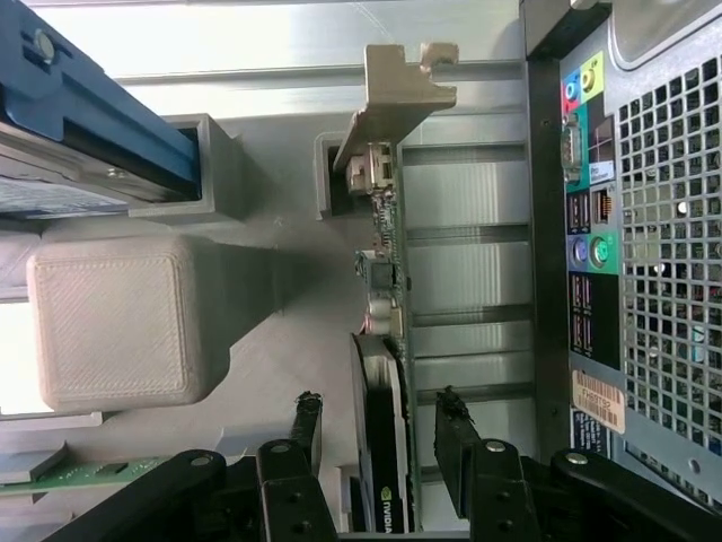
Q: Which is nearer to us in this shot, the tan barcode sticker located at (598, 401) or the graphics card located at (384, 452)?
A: It's the graphics card.
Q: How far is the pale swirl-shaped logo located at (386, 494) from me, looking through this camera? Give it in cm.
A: Maybe 13.9 centimetres.
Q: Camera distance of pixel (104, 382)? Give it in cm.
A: Roughly 7.1 centimetres.
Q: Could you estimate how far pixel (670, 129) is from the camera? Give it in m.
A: Maybe 0.136 metres.
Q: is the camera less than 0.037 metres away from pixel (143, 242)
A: Nope.
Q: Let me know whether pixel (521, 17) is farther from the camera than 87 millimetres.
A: Yep.
